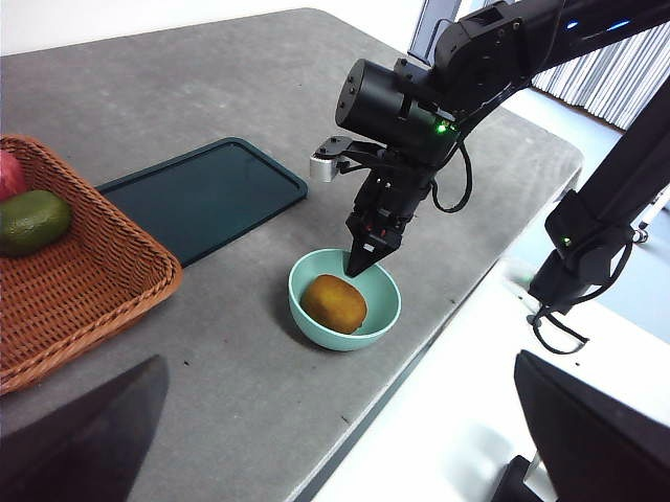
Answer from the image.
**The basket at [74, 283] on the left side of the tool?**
Yes

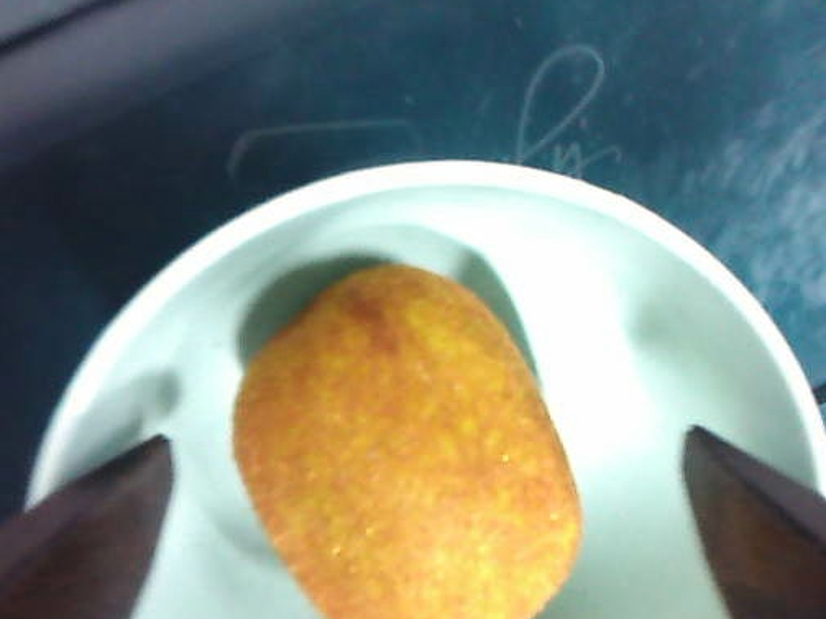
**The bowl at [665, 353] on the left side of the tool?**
No

